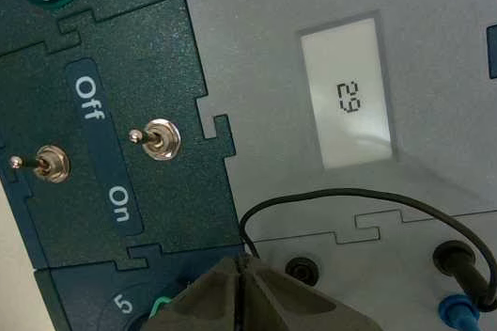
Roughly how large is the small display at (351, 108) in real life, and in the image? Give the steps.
Real size ~ 5.0 cm
Opposite edges: (337, 26), (361, 162)
Size in pixels = sqrt((361 - 337)**2 + (162 - 26)**2) = 138 px
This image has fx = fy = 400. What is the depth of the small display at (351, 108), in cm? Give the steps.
Depth = focal length * real size / size in pixels = 400 * 5.0 / 138 = 14.5 cm
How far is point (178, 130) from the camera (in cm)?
16.3
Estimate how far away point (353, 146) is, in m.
0.149
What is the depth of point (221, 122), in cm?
15.8
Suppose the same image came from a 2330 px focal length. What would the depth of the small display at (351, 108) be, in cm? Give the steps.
Depth = focal length * real size / size in pixels = 2330 * 5.0 / 138 = 84.4 cm
